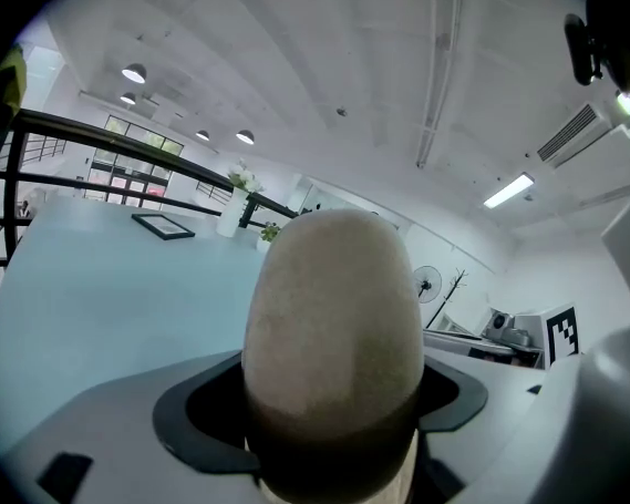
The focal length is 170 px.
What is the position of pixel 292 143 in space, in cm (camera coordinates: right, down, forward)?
(-65.5, -310.6, 437.0)

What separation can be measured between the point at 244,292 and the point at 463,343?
45.6 cm

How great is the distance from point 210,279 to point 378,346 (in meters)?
0.451

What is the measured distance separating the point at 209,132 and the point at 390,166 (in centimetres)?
568.1

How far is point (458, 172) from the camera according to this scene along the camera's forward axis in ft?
8.770

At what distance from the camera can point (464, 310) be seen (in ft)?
8.738

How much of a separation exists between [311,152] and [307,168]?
48.0 cm

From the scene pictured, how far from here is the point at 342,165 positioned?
3951 millimetres

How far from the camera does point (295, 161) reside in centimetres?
441.9

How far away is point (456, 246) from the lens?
2.895 meters

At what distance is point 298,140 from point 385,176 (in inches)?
103.86

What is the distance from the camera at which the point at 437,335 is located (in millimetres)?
127

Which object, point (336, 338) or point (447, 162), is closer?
point (336, 338)

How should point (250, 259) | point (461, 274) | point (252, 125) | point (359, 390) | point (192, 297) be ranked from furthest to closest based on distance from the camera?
point (252, 125), point (461, 274), point (250, 259), point (192, 297), point (359, 390)

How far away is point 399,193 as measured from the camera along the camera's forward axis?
3.459 metres

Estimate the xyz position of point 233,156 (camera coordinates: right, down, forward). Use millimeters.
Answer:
(-2838, -3313, 5150)

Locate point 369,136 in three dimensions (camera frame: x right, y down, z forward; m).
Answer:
(1.247, -2.772, 3.475)

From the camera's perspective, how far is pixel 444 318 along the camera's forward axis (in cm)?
280.7

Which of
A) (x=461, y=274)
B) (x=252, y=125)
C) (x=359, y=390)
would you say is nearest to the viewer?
(x=359, y=390)

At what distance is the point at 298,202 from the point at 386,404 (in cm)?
557.2

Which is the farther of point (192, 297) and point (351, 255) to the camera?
point (192, 297)

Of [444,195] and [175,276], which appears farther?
[444,195]

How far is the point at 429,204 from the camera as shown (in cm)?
318.9
